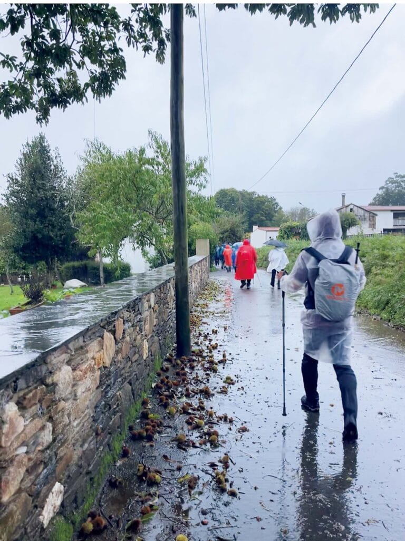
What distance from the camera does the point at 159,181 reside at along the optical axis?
51.4 feet

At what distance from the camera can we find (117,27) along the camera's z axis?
6.14 m

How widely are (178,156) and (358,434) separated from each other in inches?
154

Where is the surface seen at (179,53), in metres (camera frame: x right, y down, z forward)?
(-0.30, -2.79, 5.30)

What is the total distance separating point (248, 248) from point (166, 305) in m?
8.76

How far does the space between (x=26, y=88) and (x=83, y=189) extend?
22427 millimetres

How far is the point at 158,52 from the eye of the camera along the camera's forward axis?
6.62m

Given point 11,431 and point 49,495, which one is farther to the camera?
point 49,495

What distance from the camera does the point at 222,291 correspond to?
46.5ft

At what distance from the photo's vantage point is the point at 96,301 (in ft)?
11.6

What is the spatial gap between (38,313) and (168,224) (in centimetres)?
1379

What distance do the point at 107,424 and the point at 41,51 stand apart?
16.7 feet

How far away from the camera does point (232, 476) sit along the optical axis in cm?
296

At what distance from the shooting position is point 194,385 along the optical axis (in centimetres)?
478

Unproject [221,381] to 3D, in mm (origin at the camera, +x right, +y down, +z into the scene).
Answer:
(230, 1325, 4922)

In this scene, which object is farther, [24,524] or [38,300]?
[38,300]

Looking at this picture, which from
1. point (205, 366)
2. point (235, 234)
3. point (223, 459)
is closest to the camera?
point (223, 459)

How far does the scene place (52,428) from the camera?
2041mm

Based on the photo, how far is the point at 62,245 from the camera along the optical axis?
91.1 ft

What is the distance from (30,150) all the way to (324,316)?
91.5ft

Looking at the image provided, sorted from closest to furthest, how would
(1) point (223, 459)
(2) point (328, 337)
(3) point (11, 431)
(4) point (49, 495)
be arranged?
(3) point (11, 431) → (4) point (49, 495) → (1) point (223, 459) → (2) point (328, 337)

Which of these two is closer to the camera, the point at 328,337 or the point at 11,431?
the point at 11,431

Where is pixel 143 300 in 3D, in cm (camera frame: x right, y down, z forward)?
(-61, 31, 425)
